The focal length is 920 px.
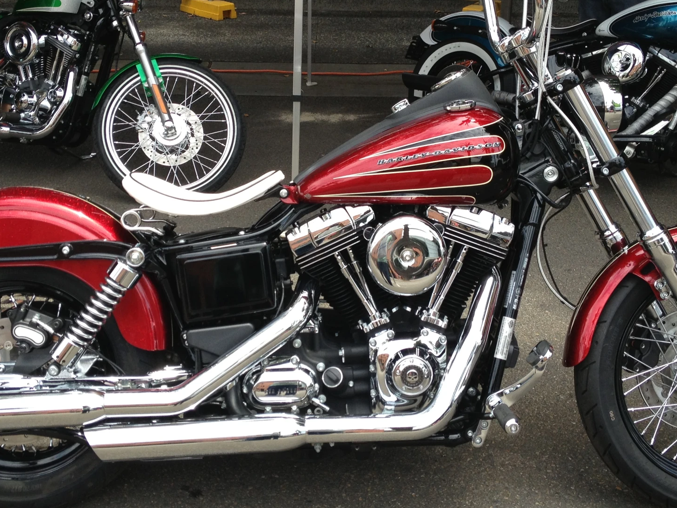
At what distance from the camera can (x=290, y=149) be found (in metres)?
6.16

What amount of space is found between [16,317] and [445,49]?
400 cm

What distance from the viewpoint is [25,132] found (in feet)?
17.5

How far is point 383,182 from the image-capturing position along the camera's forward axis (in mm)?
2505

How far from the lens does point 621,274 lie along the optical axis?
2.69 meters

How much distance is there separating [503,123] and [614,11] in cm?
398

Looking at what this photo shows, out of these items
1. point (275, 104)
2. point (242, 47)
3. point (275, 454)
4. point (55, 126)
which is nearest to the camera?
point (275, 454)

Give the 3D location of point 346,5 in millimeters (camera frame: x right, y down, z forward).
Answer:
(83, -2578, 9376)

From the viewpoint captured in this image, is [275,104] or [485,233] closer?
[485,233]

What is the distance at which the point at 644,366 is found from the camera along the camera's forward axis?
9.58 feet

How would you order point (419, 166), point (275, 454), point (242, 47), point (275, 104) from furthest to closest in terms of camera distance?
point (242, 47) > point (275, 104) > point (275, 454) > point (419, 166)

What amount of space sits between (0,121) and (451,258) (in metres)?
3.68

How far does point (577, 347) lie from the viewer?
8.84 ft

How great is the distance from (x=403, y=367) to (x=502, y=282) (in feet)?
1.27

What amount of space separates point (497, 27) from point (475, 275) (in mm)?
706

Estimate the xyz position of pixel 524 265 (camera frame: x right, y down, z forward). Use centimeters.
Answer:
(53, 3, 265)

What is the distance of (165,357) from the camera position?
2.76 metres

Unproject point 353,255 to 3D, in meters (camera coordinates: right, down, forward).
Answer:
(0.04, 0.00, 2.59)

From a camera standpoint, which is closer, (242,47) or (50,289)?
(50,289)

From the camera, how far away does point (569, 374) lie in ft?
12.0

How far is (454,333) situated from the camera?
8.94 feet

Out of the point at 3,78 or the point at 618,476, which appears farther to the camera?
the point at 3,78

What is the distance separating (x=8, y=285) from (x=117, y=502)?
2.48 ft
